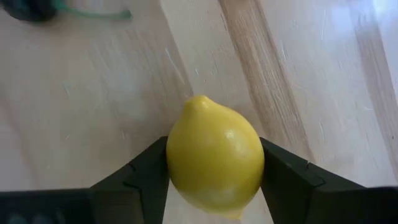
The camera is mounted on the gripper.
The point at column 208, row 143 and the point at column 129, row 129: which is further from the camera?

The point at column 129, row 129, I'd say.

From where this photo was taken, how far away is the yellow lemon near column 214, row 163 in m? No need to be exact.

Looks like 0.08m.

The point at column 45, row 187 or the point at column 142, row 210, which one's closer?

It looks like the point at column 142, row 210 is nearer.

Depth to the point at column 124, row 152, please. Give it in m. No need to be exact.

0.11m from the camera.

How far away from the viewer does the point at column 261, row 105 sit in m? No need to be exact.

Looks like 0.12m.

the depth at the point at column 201, row 83 in m? No need to be exact.

Around 0.11m.

